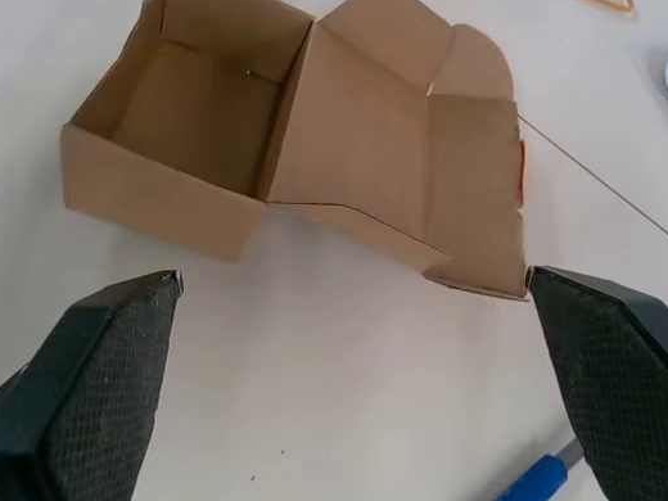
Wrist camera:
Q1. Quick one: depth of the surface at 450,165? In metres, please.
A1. Maybe 0.314 m.

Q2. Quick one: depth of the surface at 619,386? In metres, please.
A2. Maybe 0.071 m.

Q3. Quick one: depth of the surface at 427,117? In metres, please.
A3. Maybe 0.333 m.

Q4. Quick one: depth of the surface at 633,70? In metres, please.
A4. Maybe 0.446 m.

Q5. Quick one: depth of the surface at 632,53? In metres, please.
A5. Maybe 0.460 m.

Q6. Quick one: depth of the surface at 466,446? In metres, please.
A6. Maybe 0.247 m.

